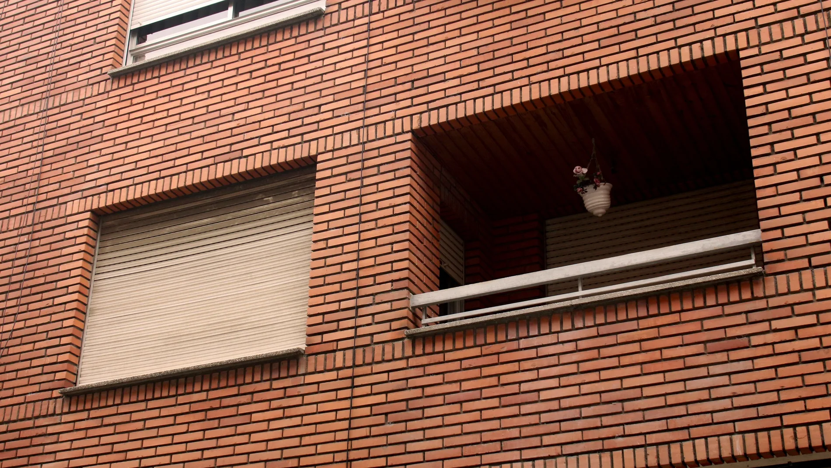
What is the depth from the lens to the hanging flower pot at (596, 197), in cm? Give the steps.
Edges: (601, 183), (600, 216)
Real span across the line of sight: about 30.6 cm
Span in the image = sqrt((601 - 600)^2 + (216 - 183)^2) = 33 px
Focal length: about 1020 px
Depth = focal length * real span / span in the image = 1020 * 30.6 / 33 = 945.8 cm
